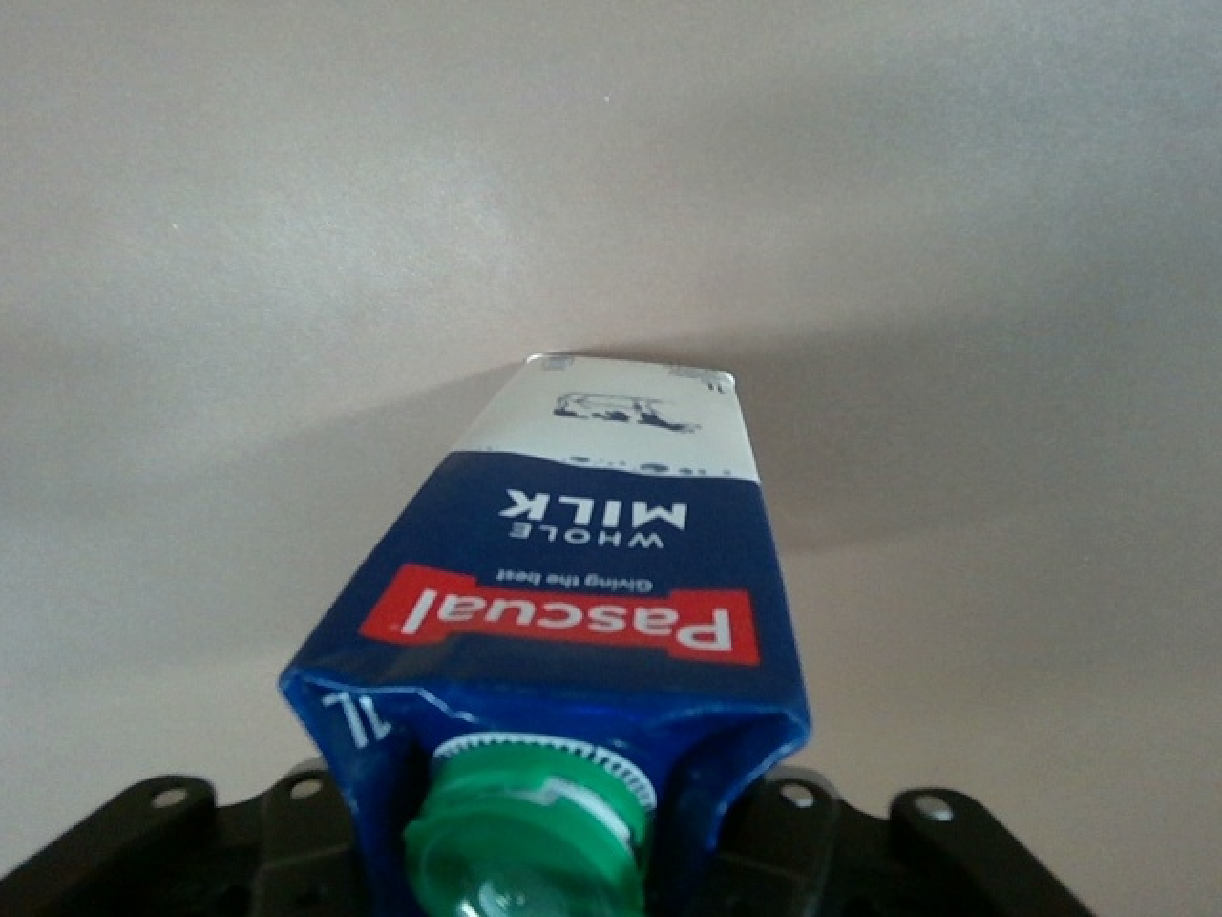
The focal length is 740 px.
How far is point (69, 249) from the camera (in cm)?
25.6
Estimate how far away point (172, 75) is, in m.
0.236
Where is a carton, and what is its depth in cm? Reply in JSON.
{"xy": [594, 554], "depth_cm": 12.1}
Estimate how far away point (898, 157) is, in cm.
23.5
